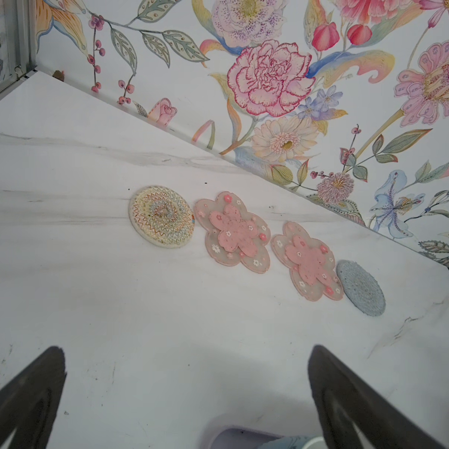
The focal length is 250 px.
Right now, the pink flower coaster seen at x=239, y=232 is 0.352 metres from the gripper tips.
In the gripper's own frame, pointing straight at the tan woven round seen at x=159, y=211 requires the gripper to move down.
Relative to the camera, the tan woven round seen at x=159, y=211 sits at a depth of 0.383 metres.
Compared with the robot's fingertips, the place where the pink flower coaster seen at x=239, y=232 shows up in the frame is higher.
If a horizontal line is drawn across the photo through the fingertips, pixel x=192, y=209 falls above it.
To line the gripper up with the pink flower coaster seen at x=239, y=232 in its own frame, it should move 0.094 metres right and 0.127 metres down.
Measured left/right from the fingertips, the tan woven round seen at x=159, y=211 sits 0.038 metres left.
